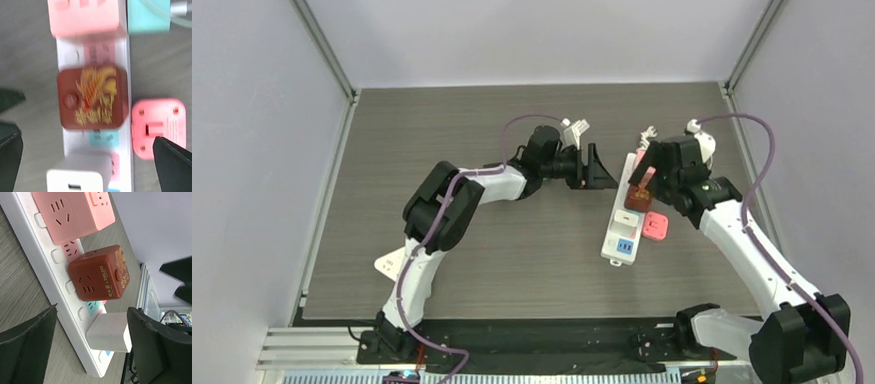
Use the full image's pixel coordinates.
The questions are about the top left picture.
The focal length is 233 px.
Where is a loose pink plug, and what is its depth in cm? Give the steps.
Position in the image: (159, 127)
Edge pixels: (131, 129), (186, 129)
Apparent span = 186 - 131 = 55 px
True span ≈ 5.7 cm
Distance from the camera = focal length × true span / apparent span = 233 × 5.7 / 55 = 24.1 cm
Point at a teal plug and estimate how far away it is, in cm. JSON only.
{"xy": [149, 9], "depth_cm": 23.0}
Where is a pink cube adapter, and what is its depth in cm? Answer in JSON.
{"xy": [84, 0], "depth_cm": 18.5}
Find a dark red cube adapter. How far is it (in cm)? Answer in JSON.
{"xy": [92, 98], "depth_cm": 19.4}
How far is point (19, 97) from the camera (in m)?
0.253
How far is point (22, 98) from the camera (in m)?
0.254
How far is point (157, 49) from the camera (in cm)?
25.8
